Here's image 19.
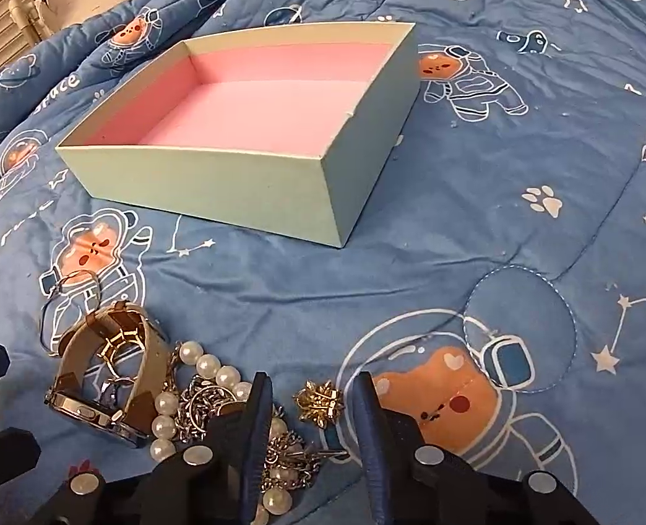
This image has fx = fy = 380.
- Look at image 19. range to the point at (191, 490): 6.5 cm
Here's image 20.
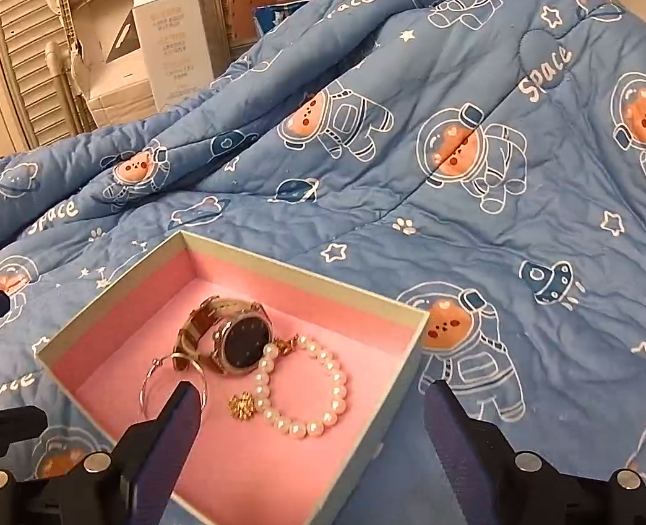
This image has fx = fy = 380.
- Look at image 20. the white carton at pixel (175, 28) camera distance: 52.3 cm
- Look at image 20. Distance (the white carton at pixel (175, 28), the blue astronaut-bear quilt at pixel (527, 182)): 58.3 cm
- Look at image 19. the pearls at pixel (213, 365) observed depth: 14.2 cm
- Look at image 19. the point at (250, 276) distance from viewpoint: 16.6 cm
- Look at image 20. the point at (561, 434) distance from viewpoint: 17.7 cm
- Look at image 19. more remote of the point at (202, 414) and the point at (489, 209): the point at (489, 209)
